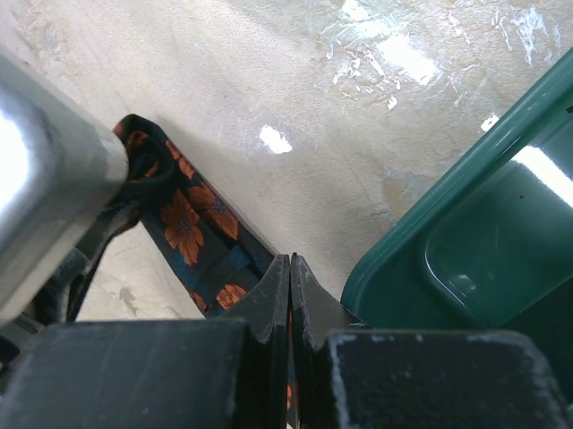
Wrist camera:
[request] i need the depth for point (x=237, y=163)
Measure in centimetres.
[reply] Around 20.4 cm
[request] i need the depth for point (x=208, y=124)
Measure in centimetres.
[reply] Around 20.9 cm
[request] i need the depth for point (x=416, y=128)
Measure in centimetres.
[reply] Around 16.0 cm
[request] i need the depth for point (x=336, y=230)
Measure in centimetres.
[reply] Around 18.5 cm
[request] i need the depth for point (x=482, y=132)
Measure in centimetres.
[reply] Around 14.9 cm
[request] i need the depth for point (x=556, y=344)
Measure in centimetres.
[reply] Around 14.6 cm
